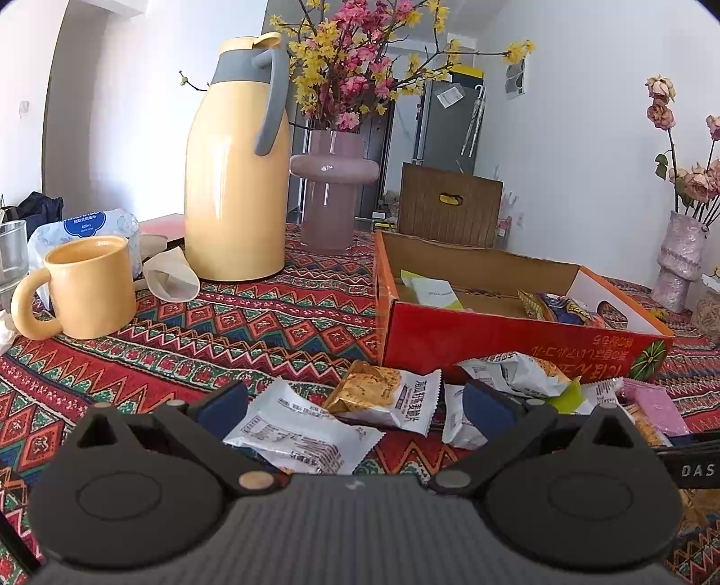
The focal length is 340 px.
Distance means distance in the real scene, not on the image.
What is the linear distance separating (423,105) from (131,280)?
10.013 feet

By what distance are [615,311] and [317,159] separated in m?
0.470

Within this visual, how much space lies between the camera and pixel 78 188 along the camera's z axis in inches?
100.17

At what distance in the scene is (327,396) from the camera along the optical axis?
22.9 cm

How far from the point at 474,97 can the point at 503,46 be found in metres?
0.624

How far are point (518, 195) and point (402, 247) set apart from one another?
1832mm

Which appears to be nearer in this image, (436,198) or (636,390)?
(636,390)

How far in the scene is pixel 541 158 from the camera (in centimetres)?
155.1

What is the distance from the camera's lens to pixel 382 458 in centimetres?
18.4

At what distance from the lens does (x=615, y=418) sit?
0.070 m

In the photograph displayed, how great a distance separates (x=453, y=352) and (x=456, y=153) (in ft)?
9.873

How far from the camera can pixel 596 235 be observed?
3.546 ft

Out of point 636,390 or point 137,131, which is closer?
point 636,390

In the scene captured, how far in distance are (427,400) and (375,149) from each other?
470.4 cm

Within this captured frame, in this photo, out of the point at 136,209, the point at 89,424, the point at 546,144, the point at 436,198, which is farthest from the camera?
the point at 136,209

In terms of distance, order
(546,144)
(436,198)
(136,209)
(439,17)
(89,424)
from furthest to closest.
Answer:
(136,209) > (546,144) > (436,198) > (439,17) > (89,424)

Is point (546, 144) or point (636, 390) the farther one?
point (546, 144)

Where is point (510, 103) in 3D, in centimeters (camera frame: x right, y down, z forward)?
(111.1, -141.8, 194.4)

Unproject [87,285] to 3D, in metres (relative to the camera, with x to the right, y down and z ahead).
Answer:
(-0.230, -0.012, 0.219)

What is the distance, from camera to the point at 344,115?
1.379 ft

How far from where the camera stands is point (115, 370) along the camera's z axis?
0.209m

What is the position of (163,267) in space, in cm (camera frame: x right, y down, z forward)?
(-21.4, -3.6, 33.0)

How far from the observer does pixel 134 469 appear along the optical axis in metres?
0.053
